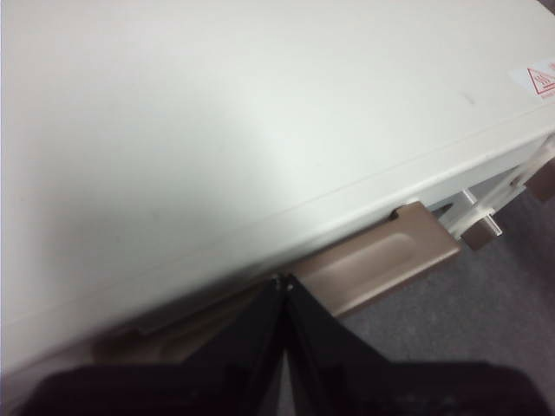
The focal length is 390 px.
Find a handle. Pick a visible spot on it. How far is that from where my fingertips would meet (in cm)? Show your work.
Where the fingertips would meet: at (287, 302), depth ~ 12.3 cm
Handle: at (381, 261), depth ~ 15.2 cm
Forward = object depth - fingertip depth = 15.2 - 12.3 = 2.9 cm
Right of the fingertips ~ 3.7 cm
Down from the fingertips ~ -0.9 cm
Distance = sqrt(forward**2 + right**2 + down**2) = sqrt(2.9**2 + 3.7**2 + (-0.9)**2) = 4.8 cm
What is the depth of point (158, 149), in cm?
15.4
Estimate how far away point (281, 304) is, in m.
0.109
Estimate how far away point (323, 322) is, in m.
0.095
